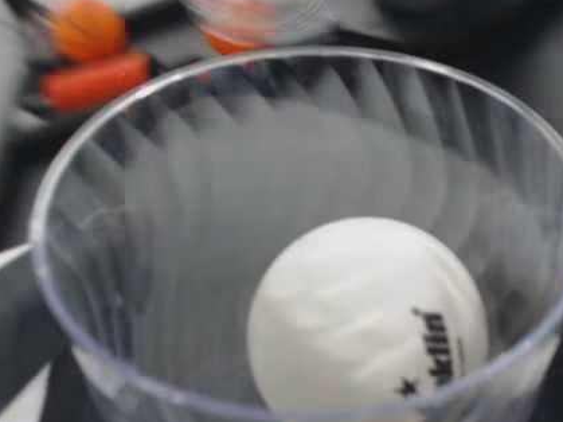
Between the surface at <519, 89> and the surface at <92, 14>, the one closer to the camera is the surface at <519, 89>.
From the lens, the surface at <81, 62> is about 87 cm away.
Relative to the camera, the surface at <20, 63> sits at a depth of 89 cm.
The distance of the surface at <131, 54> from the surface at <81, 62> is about 10 cm.
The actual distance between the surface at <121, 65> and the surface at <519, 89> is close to 37 cm.
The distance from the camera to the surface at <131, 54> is 79 cm.
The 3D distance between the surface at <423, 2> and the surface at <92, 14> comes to 35 cm.
